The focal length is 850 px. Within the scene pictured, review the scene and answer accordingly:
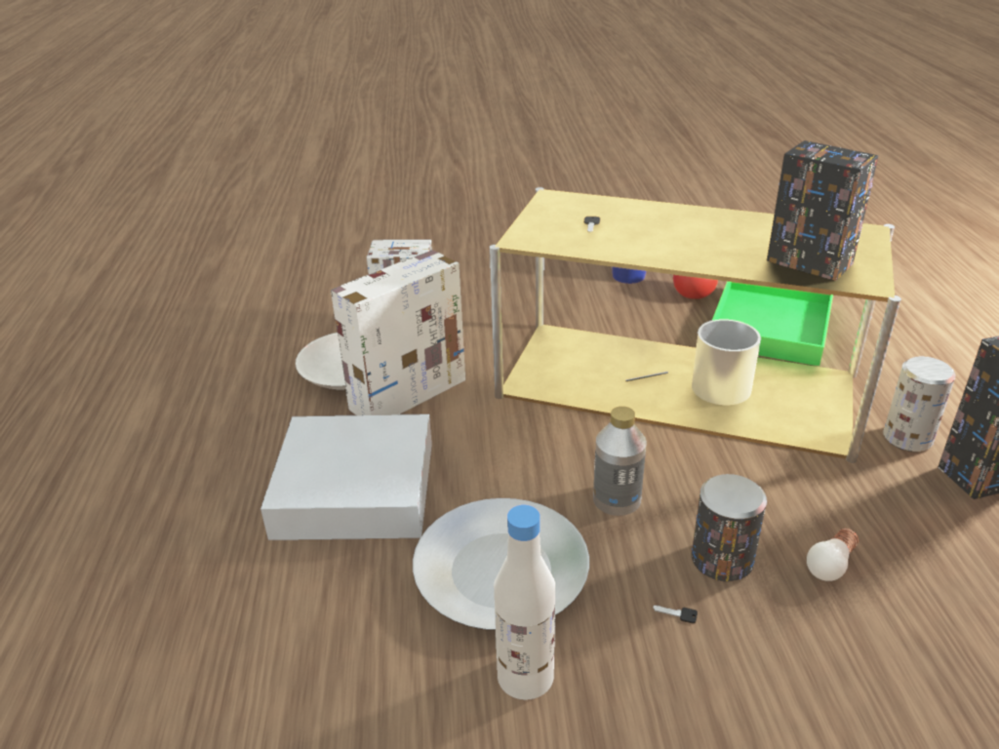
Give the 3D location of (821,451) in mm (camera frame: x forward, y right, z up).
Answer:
(1191, 451, -107)

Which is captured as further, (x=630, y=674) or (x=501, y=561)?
(x=501, y=561)

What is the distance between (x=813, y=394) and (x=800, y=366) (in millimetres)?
78

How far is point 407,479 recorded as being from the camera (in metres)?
1.090

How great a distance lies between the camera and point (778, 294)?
5.119ft

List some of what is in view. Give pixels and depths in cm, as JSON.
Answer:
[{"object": "bulb", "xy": [831, 555], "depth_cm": 98.0}, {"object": "bottle", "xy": [619, 464], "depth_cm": 105.5}]

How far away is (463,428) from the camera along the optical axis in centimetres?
126.4

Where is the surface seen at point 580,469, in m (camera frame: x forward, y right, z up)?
(1.181, 0.113, -0.132)

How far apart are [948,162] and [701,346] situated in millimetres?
1264

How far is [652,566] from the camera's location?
3.379 ft

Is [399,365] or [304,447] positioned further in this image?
[399,365]

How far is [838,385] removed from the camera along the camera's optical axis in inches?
51.92

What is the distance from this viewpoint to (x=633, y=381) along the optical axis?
1341 mm

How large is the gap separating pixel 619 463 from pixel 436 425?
0.327 meters

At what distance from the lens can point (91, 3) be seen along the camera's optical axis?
409.4cm

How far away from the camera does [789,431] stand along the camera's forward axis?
1.228 m

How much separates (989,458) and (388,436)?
77.5 centimetres
